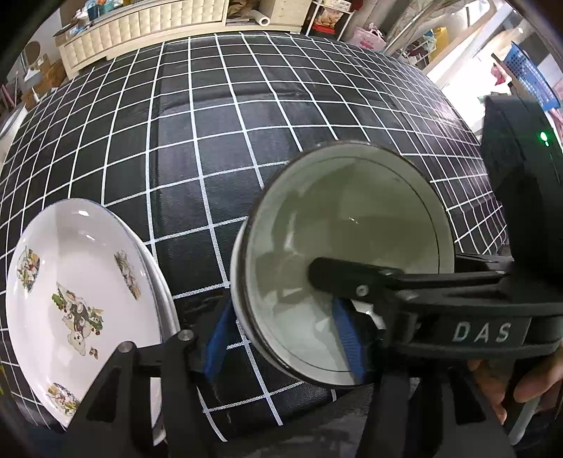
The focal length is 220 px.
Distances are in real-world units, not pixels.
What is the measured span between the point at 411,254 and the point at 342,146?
7.7 centimetres

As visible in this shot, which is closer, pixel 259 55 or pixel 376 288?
pixel 376 288

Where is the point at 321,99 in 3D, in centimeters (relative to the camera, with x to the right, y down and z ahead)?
(4.9, -18.1, 24.2)

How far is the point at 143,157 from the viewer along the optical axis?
16.3cm

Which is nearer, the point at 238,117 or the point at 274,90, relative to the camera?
the point at 238,117

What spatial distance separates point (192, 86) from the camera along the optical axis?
7.94 inches

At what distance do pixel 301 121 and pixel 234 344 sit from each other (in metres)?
0.229

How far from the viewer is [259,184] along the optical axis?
18.3cm

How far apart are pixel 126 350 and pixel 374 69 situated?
0.554 meters

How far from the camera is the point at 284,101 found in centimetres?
22.3

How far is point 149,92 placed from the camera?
18.6 centimetres

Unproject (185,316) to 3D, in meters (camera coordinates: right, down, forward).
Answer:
(-0.072, 0.058, 0.138)

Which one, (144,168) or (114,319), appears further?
(144,168)

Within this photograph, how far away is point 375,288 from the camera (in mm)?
81

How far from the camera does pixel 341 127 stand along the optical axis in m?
0.232

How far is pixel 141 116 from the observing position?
0.174 metres

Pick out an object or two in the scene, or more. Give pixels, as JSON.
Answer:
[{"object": "cream cabinet", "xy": [147, 25]}]

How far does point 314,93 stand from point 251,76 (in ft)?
0.287
